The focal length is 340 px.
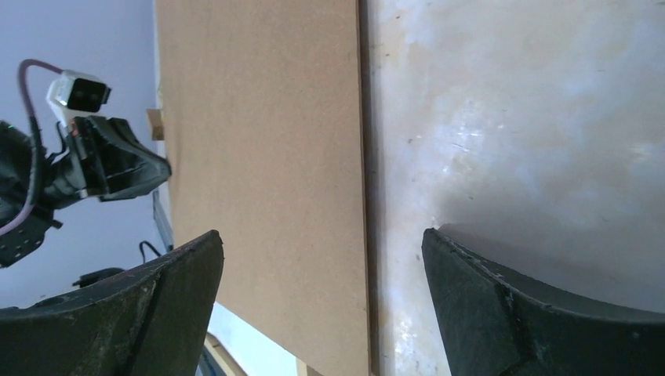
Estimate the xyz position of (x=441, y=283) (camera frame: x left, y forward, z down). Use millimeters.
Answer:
(-40, 126, 35)

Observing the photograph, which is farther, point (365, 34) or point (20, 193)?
point (20, 193)

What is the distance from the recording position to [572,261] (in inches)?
4.10

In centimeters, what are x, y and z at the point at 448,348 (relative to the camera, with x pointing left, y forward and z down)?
(-4.1, 11.8, 5.5)

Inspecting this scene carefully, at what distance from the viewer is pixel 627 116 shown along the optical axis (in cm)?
9.0

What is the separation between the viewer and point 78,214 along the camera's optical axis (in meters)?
0.753

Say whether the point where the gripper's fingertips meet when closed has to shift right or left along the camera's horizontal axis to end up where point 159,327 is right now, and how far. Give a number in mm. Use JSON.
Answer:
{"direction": "left", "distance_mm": 43}

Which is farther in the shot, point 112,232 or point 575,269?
point 112,232

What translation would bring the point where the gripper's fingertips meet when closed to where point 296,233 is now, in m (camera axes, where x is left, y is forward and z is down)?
(0.019, 0.068, 0.007)

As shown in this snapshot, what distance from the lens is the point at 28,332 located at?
0.052 meters

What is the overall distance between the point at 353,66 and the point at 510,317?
130 millimetres

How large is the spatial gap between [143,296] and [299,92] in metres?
0.146

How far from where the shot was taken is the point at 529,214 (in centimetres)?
11.3

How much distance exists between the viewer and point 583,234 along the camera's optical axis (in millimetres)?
101

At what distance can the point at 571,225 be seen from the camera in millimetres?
104

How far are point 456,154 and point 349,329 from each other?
11.6cm

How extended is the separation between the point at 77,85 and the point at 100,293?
0.433 metres

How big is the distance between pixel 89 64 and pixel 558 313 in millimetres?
819

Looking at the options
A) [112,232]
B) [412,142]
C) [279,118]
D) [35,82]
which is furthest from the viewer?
[112,232]

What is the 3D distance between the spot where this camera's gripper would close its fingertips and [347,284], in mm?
52

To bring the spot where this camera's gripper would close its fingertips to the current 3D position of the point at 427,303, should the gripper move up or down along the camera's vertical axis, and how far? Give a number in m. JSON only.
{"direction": "down", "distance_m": 0.031}

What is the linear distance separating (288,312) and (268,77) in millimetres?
161

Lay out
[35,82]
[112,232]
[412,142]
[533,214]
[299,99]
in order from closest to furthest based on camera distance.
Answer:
[533,214] < [412,142] < [299,99] < [35,82] < [112,232]

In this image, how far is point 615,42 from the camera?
9.1cm

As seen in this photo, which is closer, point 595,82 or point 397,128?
point 595,82

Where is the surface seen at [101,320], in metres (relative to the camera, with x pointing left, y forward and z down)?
(0.047, 0.068, 0.026)

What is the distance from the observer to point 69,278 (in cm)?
79.6
